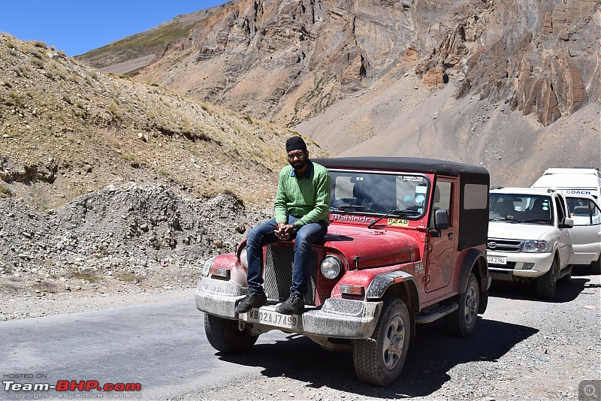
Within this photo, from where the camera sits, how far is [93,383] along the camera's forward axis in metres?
5.35

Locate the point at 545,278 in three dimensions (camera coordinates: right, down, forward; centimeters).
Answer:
(464, 149, 1112)

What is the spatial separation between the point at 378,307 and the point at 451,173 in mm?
2636

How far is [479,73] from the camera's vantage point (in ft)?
256

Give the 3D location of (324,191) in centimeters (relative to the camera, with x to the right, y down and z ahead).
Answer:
(25, -10, 600)

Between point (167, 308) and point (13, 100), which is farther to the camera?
point (13, 100)

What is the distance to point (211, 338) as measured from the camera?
6473 mm

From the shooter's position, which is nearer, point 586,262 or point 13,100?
point 586,262

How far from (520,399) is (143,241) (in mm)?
11094

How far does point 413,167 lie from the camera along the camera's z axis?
688 centimetres

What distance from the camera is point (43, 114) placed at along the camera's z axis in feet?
73.3

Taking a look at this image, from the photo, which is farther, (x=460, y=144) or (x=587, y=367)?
(x=460, y=144)

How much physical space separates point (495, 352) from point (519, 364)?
53cm

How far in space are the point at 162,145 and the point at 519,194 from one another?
57.8 feet

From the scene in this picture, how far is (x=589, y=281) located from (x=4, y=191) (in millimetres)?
15293

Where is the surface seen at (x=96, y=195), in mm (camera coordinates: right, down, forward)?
(-5524, -132, 15906)

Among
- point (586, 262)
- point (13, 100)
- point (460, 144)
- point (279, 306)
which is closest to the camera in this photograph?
point (279, 306)

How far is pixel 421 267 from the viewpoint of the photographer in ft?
21.2

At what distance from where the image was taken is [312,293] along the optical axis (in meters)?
5.69

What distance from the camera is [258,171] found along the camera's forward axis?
96.9 feet

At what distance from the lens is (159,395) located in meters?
5.18

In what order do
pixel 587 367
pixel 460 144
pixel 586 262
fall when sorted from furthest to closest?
pixel 460 144 > pixel 586 262 > pixel 587 367

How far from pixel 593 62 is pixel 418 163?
228 feet
